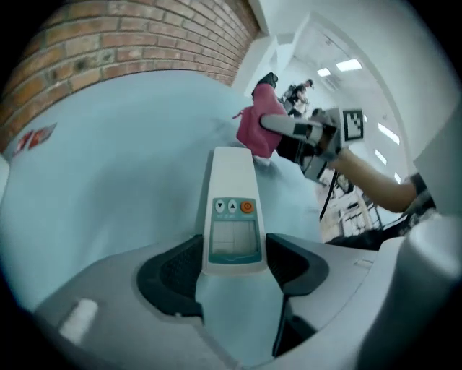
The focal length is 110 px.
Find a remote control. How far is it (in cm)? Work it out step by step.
Position in the image: (233, 188)
Endpoints: (205, 211), (261, 211)
Size in pixels = 261 − 205 = 56 px
Physical size ≈ 5.1 cm
Distance = focal length × physical size ÷ size in pixels = 110 × 5.1 ÷ 56 = 10.0 cm
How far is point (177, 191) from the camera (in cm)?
11.1
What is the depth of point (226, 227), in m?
0.089
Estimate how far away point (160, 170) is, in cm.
11.4
